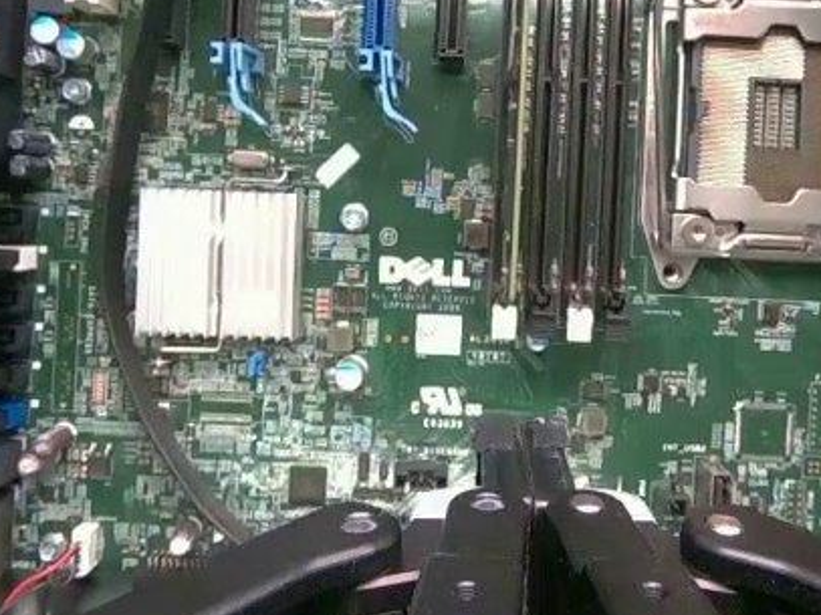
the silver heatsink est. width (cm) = 4.6
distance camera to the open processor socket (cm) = 23.2
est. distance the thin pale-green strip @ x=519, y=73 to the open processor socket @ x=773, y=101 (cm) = 7.5
